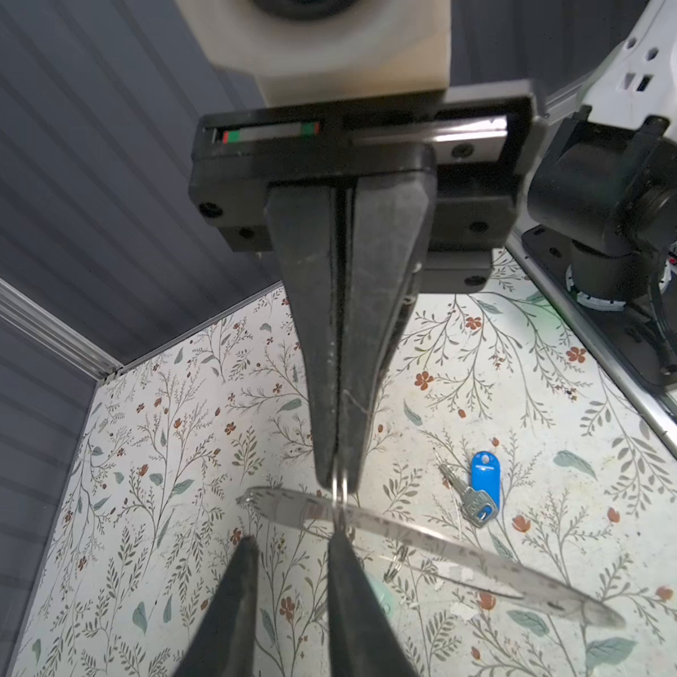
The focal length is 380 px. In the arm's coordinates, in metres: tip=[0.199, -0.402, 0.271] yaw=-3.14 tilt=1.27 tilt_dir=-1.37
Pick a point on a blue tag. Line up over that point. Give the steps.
Blue tag: pixel (483, 464)
Spot straight below the gripper: (491, 656)
Offset right in the image ~ 0.036 m, after correcting for the viewing angle (in raw pixels, the point is left of the landing spot)
Offset up in the image ~ 0.112 m
Image right, in the arm's axes = (cos(yaw), sin(yaw)) = (cos(-3.14), sin(-3.14)) = (-1.000, -0.002)
Image up, in the arm's axes = (-sin(yaw), cos(yaw)) = (0.002, -1.000)
Move = offset right * image right + offset up * image up = 0.036 * (-1.000, -0.002) + 0.112 * (0.002, -1.000) = (-0.036, -0.112) m
Target = tip + move = (0.199, -0.402) + (-0.036, -0.112) = (0.163, -0.514) m
Length of the move = sqrt((-0.036)**2 + (-0.112)**2) = 0.118 m
Lined up to begin with (within 0.02 m)? 0.118 >= 0.02, so no
